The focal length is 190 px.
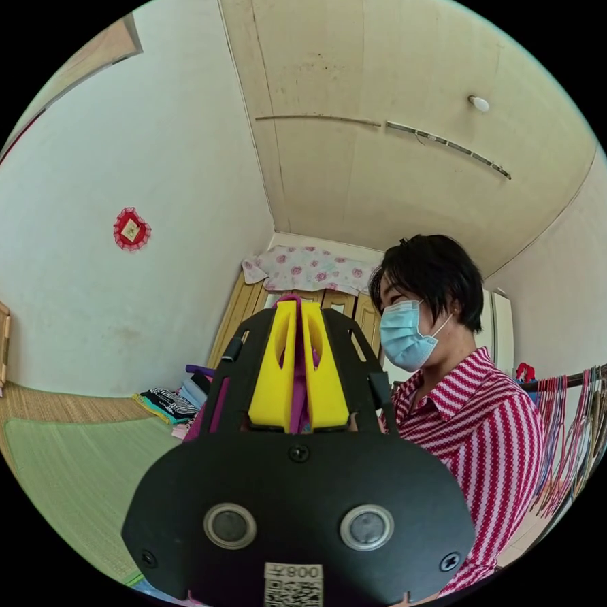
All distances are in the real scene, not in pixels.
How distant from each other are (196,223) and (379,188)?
2.450 metres

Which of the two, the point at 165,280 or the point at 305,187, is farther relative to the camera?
the point at 305,187

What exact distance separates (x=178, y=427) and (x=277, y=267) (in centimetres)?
234.0

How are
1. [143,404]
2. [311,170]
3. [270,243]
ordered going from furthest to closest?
[270,243] → [311,170] → [143,404]

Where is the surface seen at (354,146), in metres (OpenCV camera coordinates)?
(0.651, -1.994, 1.931)

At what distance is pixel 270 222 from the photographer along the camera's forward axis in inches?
136.91

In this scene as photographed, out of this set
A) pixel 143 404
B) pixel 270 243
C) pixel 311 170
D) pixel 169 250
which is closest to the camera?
pixel 143 404

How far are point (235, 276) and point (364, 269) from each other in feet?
6.046

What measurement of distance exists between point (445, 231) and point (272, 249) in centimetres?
289.3

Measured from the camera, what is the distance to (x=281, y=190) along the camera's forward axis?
2.909 metres

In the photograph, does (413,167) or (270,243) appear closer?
(413,167)

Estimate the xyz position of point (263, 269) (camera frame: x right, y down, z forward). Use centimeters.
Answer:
(-60.5, -51.7, 282.3)

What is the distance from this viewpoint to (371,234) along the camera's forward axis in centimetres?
325.2

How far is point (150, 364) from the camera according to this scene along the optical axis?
1418mm

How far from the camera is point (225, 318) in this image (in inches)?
100.62

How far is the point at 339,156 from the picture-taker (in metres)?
2.124

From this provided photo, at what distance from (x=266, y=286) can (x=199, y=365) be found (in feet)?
4.581

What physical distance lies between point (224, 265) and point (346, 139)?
2286 mm

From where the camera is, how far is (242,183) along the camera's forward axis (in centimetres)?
231.2

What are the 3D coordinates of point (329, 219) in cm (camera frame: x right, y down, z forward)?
(46.9, -149.6, 324.1)

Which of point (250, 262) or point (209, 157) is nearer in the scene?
point (209, 157)

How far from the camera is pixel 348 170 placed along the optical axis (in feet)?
7.489

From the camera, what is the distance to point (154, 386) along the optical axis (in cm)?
146.2
